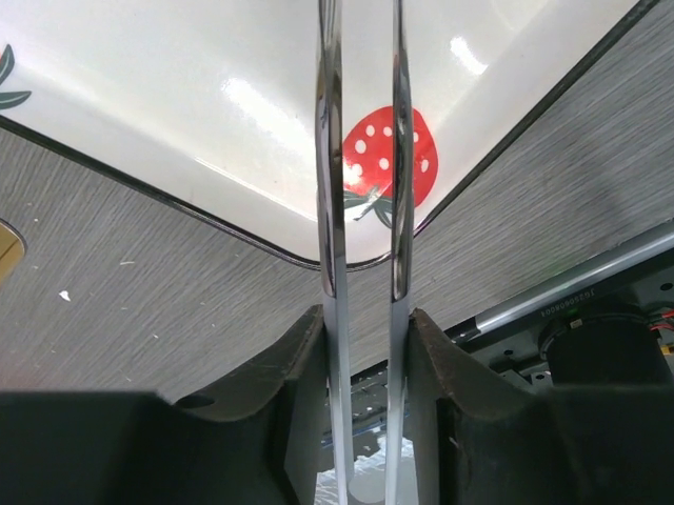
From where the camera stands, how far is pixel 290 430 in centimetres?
7.8

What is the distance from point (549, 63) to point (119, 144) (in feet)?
0.600

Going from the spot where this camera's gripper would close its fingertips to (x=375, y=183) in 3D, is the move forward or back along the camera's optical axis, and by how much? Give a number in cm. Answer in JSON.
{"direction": "forward", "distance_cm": 6.7}

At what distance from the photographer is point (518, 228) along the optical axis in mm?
230

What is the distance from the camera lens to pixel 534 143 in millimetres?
196

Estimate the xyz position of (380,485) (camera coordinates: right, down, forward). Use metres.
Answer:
(0.049, 0.257, 0.494)

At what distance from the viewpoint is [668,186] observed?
0.661ft

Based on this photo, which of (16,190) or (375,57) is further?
(16,190)

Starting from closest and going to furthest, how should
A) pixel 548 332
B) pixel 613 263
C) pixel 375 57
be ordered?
1. pixel 375 57
2. pixel 613 263
3. pixel 548 332

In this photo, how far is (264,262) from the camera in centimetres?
27.0

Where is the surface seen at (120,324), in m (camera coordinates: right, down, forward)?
(-0.152, 0.051, 0.333)

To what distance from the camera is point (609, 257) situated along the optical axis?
9.30 inches

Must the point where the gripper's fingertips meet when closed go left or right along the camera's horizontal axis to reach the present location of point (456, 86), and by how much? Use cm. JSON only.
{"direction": "right", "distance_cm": 3.8}

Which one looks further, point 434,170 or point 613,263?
point 613,263

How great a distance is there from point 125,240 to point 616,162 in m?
0.260

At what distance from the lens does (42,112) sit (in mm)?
204

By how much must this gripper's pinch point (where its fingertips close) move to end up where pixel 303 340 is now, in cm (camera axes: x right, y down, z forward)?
(-1.7, 0.1, -4.0)

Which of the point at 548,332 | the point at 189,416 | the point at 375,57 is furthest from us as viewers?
the point at 548,332

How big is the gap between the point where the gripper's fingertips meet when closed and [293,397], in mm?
71

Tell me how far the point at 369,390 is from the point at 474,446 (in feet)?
1.075

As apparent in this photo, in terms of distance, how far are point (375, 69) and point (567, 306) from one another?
178 millimetres

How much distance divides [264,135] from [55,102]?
0.291 feet

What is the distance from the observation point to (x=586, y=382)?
0.229 metres

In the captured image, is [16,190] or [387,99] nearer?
[387,99]

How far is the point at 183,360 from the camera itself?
35.9 centimetres

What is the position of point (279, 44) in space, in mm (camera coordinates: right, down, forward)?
(-22, -80, 177)

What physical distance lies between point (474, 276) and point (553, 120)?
0.101m
